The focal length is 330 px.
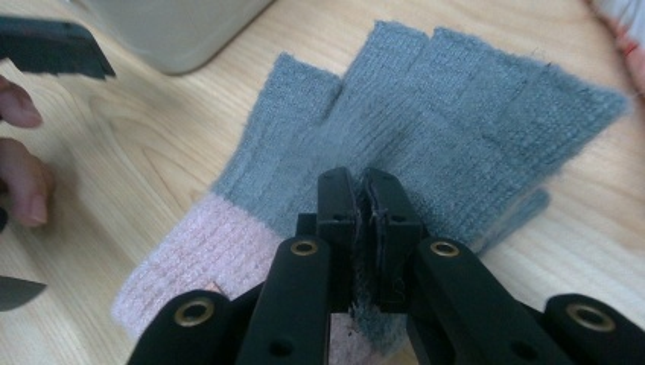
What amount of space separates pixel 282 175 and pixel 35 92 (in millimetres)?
241

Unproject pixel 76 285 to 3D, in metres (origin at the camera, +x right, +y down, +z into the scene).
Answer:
(-0.129, 0.054, 0.173)

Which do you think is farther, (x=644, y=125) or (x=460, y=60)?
(x=644, y=125)

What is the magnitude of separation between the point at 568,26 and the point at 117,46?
0.993ft

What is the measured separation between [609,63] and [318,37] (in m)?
0.168

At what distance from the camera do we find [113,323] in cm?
16.2

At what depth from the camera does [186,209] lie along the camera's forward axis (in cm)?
18.2

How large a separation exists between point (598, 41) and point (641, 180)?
8.7 centimetres

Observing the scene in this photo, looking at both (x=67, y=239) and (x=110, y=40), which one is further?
(x=110, y=40)

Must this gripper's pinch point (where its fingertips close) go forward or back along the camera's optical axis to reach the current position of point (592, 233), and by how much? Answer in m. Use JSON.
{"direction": "forward", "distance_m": 0.034}

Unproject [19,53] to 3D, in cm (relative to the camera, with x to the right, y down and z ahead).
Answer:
(-13.0, -5.5, 14.1)

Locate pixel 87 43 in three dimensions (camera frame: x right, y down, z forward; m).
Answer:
(-0.100, -0.060, 0.141)

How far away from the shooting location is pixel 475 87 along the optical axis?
0.098m

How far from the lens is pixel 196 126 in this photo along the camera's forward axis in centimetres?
20.4

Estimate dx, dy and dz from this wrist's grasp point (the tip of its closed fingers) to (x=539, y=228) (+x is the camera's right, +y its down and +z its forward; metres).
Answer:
(0.091, 0.015, 0.038)

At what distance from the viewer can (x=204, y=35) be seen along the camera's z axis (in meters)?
0.208

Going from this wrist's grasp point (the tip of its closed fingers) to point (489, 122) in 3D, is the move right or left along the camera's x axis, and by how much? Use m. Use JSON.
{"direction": "right", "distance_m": 0.038}

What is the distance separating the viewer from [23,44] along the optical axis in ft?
0.451

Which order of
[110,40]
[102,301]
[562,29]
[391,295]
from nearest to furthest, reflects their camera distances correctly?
[391,295] < [102,301] < [562,29] < [110,40]

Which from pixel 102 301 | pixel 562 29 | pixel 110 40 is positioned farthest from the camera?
pixel 110 40

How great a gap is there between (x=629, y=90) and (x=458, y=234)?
15.3 cm

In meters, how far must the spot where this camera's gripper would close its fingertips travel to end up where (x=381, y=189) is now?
0.033

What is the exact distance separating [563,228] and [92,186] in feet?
0.831

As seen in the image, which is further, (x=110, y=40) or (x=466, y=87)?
(x=110, y=40)

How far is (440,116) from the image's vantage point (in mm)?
101

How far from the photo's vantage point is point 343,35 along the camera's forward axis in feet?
0.713

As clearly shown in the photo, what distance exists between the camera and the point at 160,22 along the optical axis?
0.183 metres
